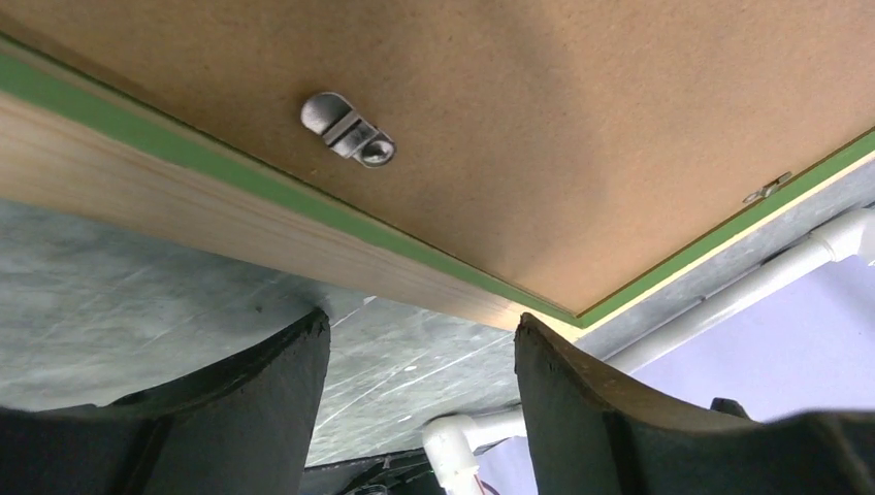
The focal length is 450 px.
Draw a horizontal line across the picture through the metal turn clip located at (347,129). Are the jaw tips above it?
No.
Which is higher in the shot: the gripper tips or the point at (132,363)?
The gripper tips.
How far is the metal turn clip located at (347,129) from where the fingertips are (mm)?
Roughly 83 millimetres.
